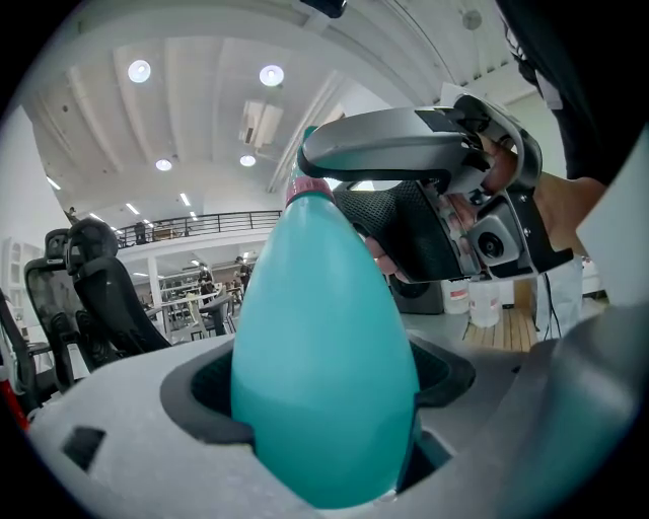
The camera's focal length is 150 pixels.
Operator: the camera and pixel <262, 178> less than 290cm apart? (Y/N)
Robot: N
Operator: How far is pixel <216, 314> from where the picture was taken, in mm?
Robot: 650mm
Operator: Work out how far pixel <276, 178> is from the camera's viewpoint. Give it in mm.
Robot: 5267mm
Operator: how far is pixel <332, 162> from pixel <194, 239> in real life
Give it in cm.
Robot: 583.9cm
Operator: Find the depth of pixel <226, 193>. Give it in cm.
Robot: 484.3cm
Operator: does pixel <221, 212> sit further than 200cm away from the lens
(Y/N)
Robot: Y
